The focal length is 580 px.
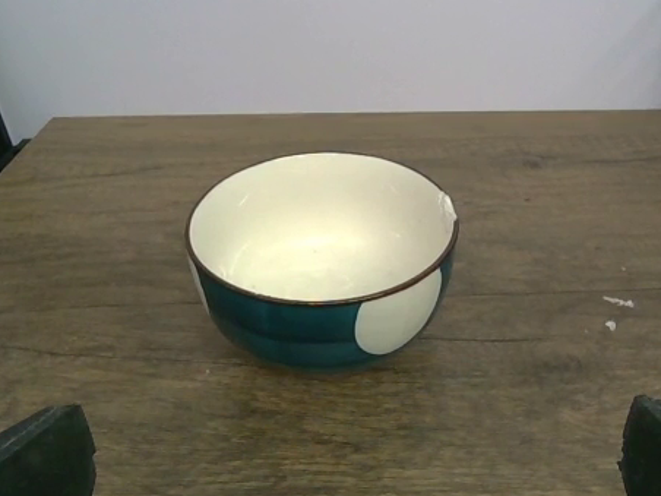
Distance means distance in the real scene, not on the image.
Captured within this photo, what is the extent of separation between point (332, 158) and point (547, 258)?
0.13 metres

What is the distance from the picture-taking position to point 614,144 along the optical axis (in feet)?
1.39

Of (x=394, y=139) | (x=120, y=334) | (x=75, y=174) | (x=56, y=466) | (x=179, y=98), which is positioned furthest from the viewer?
(x=179, y=98)

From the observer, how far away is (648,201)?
1.181ft

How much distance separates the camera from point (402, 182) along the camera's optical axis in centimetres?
27.3

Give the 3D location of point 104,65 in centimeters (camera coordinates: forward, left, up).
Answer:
(45.5, 17.9, 14.5)

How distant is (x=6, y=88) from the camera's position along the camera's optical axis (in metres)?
0.47

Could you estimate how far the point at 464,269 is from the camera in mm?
310

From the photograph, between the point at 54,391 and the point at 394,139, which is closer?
the point at 54,391

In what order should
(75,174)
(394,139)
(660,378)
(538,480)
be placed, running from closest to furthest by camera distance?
1. (538,480)
2. (660,378)
3. (75,174)
4. (394,139)

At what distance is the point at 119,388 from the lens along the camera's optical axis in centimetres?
25.3

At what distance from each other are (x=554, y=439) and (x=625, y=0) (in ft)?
1.16

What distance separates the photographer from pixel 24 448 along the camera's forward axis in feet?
0.26

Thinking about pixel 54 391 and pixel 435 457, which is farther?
pixel 54 391

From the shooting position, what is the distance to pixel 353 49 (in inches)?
17.50

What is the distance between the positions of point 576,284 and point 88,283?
259 millimetres

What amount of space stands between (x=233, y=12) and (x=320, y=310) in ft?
1.02

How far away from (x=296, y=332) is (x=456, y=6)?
12.61 inches

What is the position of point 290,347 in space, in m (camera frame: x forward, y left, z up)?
(0.215, 0.015, -0.037)

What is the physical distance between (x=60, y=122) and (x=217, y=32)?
15.2 centimetres

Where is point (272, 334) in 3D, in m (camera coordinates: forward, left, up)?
(0.212, 0.021, -0.031)

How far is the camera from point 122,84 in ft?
1.53

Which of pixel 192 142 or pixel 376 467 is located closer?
pixel 376 467
